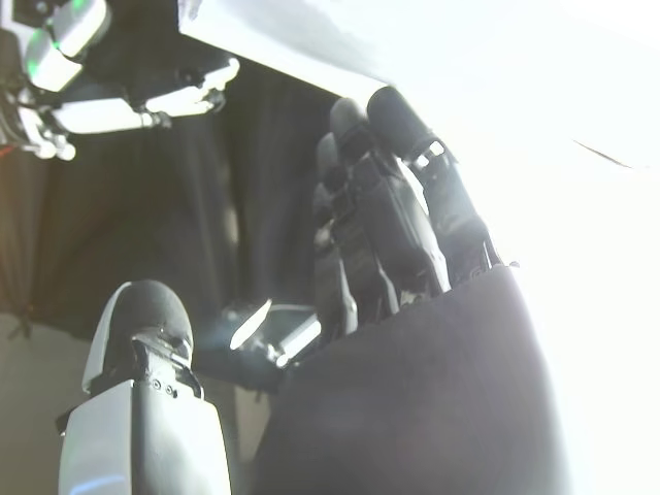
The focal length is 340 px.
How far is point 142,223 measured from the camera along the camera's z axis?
0.79m

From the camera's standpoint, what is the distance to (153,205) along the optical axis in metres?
0.78

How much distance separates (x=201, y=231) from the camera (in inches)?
31.69
